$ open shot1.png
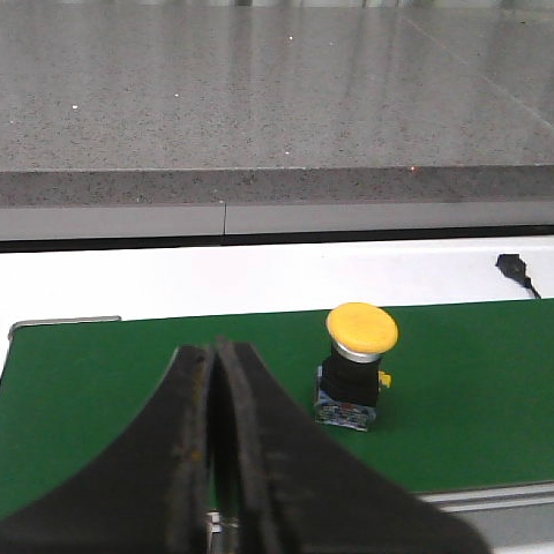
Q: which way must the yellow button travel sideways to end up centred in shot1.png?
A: left
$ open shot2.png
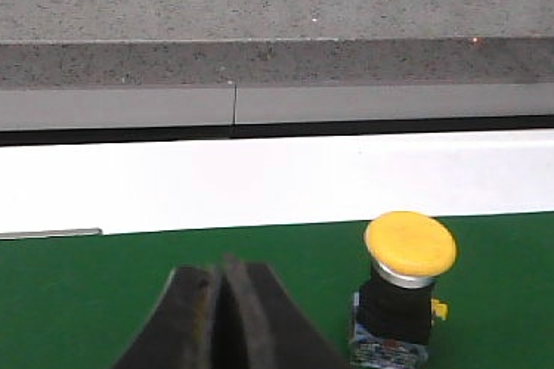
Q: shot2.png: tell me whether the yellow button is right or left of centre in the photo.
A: right
